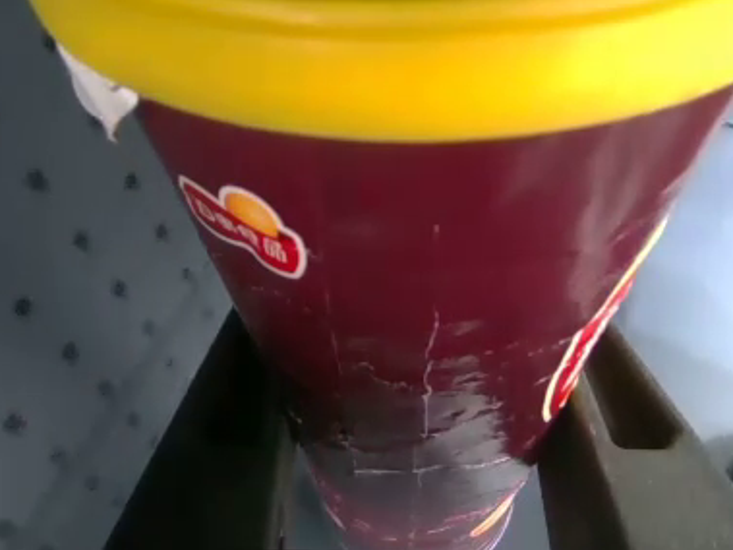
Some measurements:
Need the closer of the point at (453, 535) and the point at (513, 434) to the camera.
I'd say the point at (513, 434).
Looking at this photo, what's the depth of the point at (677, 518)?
Approximately 7.0 cm.
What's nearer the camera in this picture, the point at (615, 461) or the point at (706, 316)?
The nearer one is the point at (615, 461).
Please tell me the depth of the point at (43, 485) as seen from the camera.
Estimated at 19.3 cm.
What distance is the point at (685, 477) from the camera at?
Estimated at 7.5 cm.
